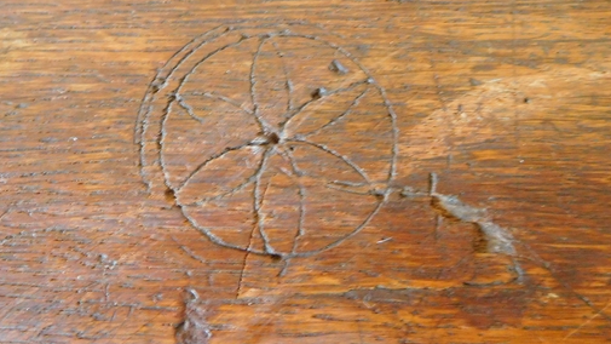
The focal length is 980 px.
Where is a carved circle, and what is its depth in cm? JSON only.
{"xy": [270, 139], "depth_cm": 27.1}
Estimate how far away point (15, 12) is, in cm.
28.3
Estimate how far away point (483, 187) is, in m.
0.266
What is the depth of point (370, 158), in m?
0.268
